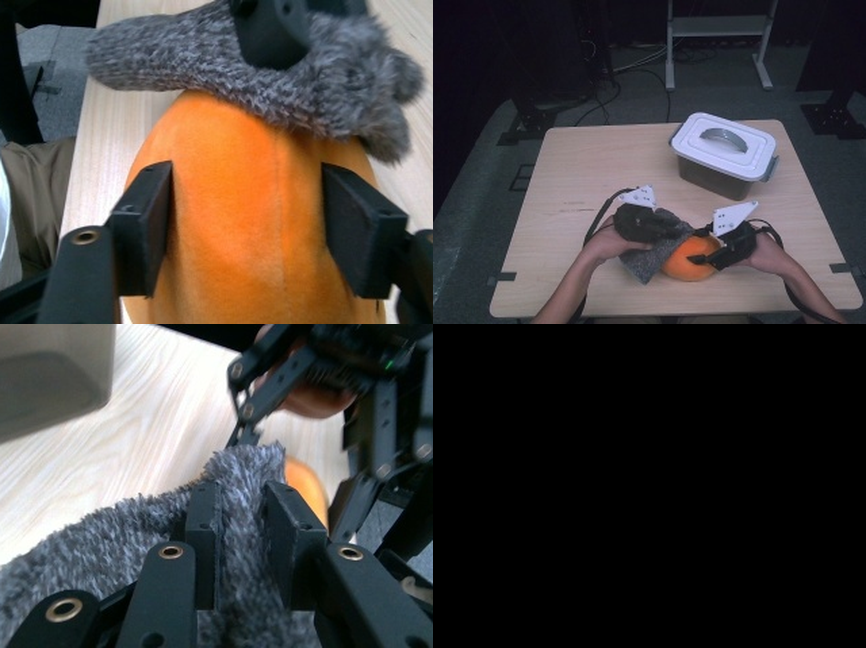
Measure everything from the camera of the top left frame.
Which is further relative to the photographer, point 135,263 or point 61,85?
point 61,85

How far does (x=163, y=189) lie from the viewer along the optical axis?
81mm

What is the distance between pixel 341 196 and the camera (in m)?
0.08

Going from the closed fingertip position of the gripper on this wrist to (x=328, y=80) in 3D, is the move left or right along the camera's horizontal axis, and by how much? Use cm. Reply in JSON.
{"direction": "right", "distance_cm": 2.3}

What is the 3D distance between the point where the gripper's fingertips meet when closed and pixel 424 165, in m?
0.18

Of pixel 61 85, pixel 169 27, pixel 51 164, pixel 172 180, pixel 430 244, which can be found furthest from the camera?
pixel 61 85

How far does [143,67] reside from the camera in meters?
0.13

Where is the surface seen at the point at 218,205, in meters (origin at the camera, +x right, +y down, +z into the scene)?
(0.001, 0.012, 0.081)

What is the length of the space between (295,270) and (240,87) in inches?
2.17

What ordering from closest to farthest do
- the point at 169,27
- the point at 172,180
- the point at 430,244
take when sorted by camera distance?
the point at 430,244 < the point at 172,180 < the point at 169,27

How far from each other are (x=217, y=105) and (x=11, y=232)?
267 mm

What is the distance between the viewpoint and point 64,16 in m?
1.18

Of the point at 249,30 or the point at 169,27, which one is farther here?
the point at 169,27

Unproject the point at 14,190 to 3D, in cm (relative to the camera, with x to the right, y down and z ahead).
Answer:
(-20.1, 2.9, 28.9)

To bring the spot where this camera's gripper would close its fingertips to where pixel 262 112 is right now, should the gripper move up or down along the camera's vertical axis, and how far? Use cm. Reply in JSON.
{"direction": "up", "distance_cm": 2.0}

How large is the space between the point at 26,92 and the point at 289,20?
18.33 inches

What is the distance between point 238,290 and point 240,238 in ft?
0.04

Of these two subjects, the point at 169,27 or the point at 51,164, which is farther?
the point at 51,164

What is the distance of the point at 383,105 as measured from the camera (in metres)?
0.09

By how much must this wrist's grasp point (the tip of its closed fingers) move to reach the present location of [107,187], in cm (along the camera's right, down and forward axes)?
(-8.6, 1.1, 9.6)

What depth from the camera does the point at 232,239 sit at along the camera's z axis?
7.8cm

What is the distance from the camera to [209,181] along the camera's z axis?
8.3 cm

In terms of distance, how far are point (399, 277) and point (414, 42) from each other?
0.34 m

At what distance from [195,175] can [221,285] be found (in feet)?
0.10

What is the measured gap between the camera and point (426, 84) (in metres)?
0.27

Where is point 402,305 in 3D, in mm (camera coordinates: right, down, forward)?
(41, 32, 64)

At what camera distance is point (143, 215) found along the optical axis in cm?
6.6
